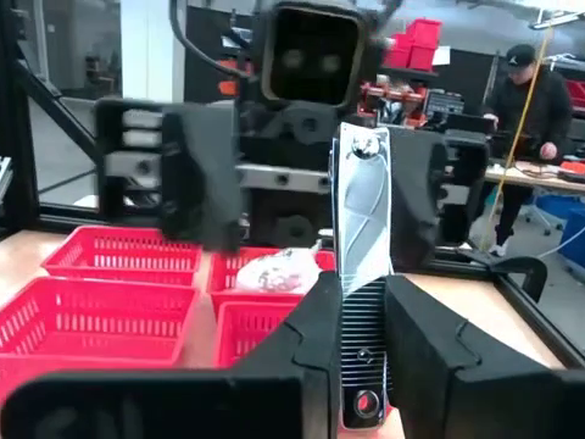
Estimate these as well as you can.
depth of the flat silver tube seen at (362, 226)
Use millimetres. Number only.
108
does the point at (579, 357) sit further than 1000mm away from the lens
Nope
Tell me the distance from the camera to the point at (78, 255). Use millimetres. Number only.
483
Let me check the distance from the point at (78, 255) to the flat silver tube seen at (362, 226). Use millimetres. Number only.
464
The point at (354, 235) to the point at (53, 216), how far (millimetres)? Number only.
642
I want to know how far the point at (111, 111) is from the camera. Use millimetres. Number only.
174
Which is the closer of the two, the point at (354, 235) or the point at (404, 77)?
point at (354, 235)
